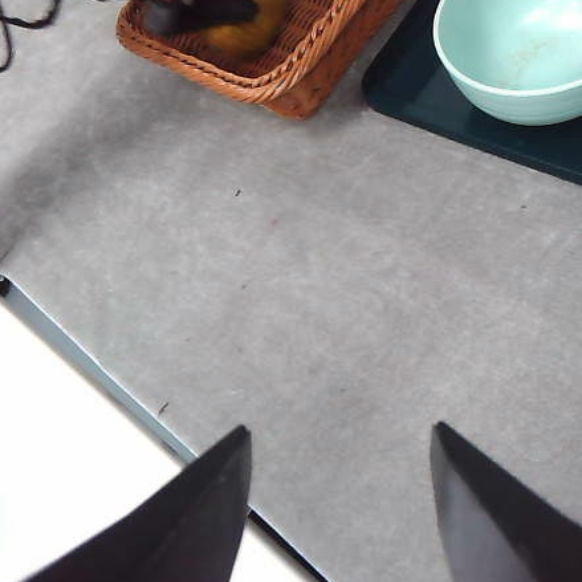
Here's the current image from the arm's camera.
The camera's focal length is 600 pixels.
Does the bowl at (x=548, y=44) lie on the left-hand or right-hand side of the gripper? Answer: right
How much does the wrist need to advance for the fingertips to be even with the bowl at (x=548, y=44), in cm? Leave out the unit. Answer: 29.6
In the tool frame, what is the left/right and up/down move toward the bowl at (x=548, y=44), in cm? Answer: right 12.9 / up 8.5
